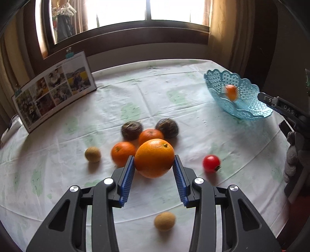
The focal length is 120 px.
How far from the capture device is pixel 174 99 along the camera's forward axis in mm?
289

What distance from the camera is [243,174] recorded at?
0.153 metres

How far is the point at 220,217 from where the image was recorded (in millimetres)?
114

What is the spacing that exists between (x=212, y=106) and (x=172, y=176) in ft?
0.668

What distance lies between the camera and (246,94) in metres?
0.286

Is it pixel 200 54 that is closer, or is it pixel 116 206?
pixel 116 206

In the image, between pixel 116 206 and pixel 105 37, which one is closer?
pixel 116 206

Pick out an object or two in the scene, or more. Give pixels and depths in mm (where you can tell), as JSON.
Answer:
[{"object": "photo board", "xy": [52, 91]}, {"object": "large orange", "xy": [154, 158], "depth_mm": 100}, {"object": "red tomato", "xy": [211, 163], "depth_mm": 153}, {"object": "bench", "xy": [58, 175], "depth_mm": 159}, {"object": "small tan fruit", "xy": [164, 221], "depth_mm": 108}]

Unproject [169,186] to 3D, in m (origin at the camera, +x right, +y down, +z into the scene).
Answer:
(0.023, 0.084, 0.157)

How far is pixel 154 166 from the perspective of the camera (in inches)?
3.95

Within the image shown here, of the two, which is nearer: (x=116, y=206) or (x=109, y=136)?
(x=116, y=206)

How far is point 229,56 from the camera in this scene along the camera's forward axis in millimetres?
644

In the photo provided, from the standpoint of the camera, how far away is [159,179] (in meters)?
0.164

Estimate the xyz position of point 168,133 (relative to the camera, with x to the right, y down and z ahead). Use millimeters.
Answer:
(24, 9, 201)

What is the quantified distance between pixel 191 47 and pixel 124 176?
3.083ft

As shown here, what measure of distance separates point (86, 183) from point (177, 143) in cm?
17.1

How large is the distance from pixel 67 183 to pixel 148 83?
0.331 m

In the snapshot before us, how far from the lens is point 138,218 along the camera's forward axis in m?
0.126
